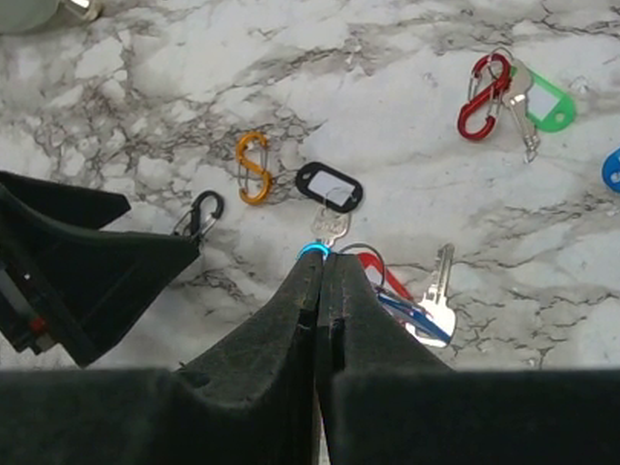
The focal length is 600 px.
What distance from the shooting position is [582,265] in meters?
0.276

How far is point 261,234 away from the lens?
1.235 ft

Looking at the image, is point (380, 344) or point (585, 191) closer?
point (380, 344)

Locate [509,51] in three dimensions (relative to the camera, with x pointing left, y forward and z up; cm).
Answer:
(-11.0, 32.0, 10.0)

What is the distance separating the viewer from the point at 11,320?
0.296 meters

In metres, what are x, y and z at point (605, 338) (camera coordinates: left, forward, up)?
(-0.132, 0.263, -0.048)

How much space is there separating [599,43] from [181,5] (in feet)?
1.079

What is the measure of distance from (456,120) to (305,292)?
9.64 inches

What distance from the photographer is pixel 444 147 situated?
330 mm

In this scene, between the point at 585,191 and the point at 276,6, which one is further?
the point at 276,6

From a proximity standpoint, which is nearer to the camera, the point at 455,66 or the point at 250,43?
the point at 455,66

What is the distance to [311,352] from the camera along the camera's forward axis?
8.8 centimetres

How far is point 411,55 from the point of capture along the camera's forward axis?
36.0 cm

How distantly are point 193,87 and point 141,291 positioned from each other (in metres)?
0.185

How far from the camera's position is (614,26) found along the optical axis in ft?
0.984

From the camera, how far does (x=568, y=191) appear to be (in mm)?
289

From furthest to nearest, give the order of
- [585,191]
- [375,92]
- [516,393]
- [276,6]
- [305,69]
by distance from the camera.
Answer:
1. [276,6]
2. [305,69]
3. [375,92]
4. [585,191]
5. [516,393]

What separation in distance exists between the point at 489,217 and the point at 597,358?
0.279 ft

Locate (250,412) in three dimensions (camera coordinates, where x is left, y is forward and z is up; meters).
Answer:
(0.004, 0.044, -0.013)

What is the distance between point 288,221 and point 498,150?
131mm

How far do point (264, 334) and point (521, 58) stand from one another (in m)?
0.283

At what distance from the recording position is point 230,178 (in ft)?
1.324

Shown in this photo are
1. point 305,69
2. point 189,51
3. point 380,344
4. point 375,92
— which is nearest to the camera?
point 380,344
